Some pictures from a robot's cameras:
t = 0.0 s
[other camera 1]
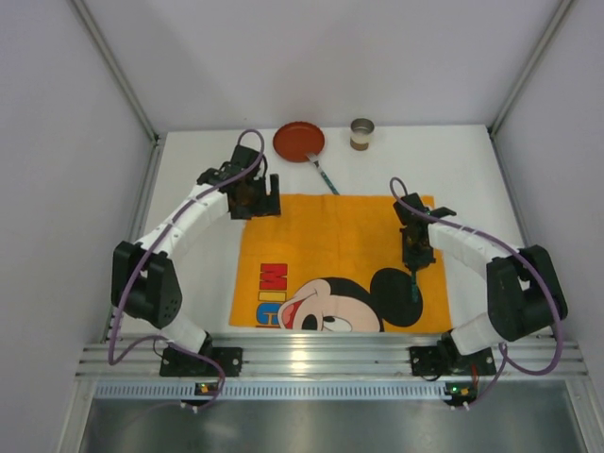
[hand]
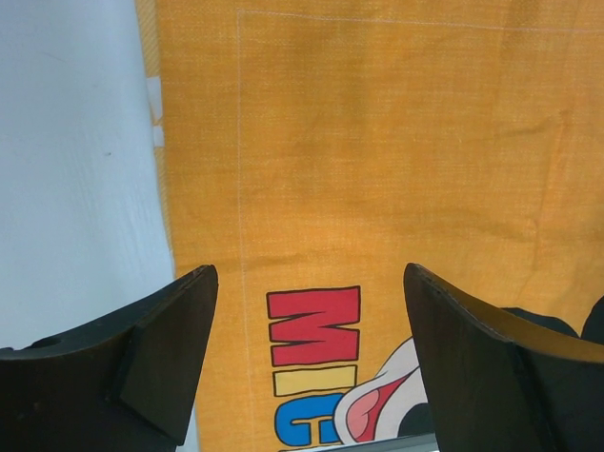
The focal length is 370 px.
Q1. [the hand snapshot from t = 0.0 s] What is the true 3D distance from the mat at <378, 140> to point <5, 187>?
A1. 23.7 centimeters.

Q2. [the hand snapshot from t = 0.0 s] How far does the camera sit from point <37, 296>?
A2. 25.6 centimeters.

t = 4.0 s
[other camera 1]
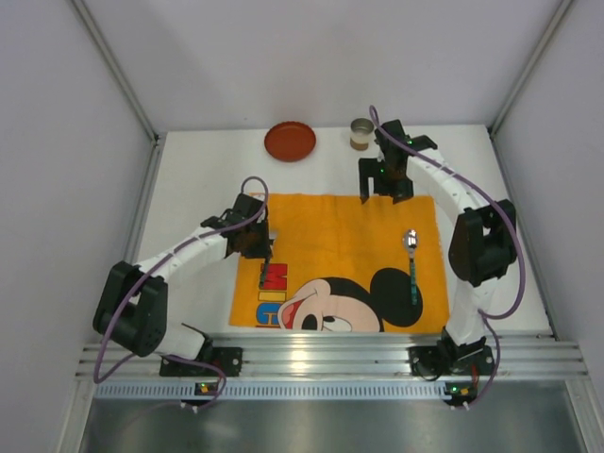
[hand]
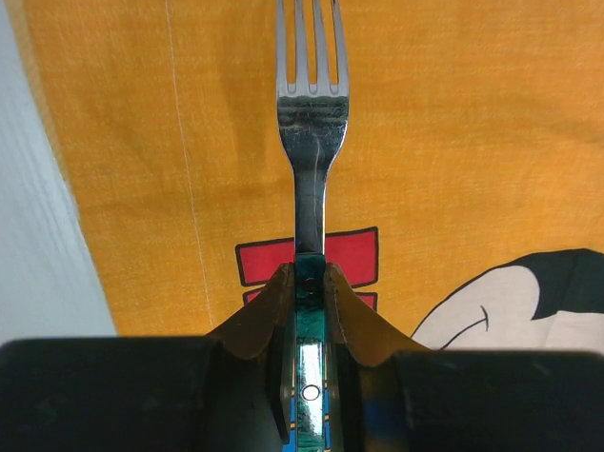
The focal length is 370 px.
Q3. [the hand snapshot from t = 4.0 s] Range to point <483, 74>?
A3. 17.1 centimeters.

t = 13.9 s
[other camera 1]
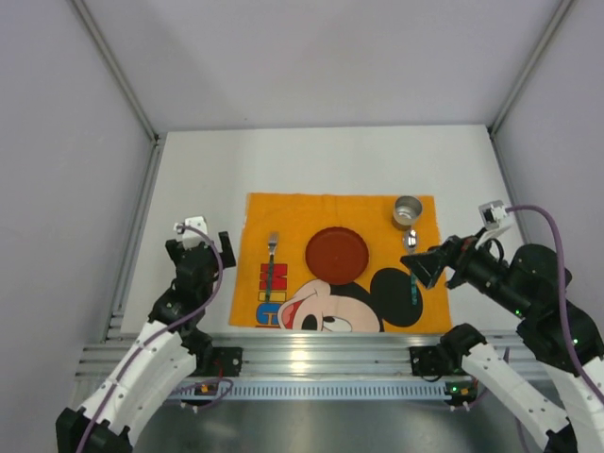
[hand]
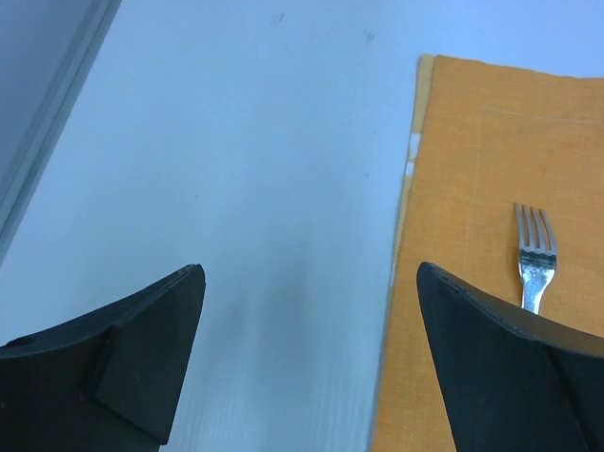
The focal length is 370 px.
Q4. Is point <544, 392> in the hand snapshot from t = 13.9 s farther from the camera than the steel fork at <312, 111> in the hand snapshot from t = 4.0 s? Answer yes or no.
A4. No.

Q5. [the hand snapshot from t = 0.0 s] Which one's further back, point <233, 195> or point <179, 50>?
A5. Point <233, 195>.

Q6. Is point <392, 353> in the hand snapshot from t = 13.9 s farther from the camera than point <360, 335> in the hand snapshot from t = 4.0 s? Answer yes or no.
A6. Yes.

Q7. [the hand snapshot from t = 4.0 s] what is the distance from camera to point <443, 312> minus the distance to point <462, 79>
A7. 6.2 centimeters.

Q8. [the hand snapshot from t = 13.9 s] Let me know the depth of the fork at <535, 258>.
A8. 25.8 centimeters.

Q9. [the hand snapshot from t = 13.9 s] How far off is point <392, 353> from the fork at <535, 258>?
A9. 12.2 centimeters.

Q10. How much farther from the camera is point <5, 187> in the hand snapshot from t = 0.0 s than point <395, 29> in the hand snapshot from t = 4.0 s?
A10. 7.2 centimeters.

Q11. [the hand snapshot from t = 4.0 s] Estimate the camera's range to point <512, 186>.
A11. 20.2 centimeters.

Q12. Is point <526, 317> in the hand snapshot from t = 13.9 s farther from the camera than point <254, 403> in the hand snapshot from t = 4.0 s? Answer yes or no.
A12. Yes.

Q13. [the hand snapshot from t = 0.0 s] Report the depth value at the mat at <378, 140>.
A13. 25.2 centimeters.

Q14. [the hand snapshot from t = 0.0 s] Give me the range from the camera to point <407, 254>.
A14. 28.7 centimeters.

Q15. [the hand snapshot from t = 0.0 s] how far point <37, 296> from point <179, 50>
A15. 19.2 centimeters.

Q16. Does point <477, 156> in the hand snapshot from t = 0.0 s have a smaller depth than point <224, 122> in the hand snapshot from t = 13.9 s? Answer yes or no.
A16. Yes.

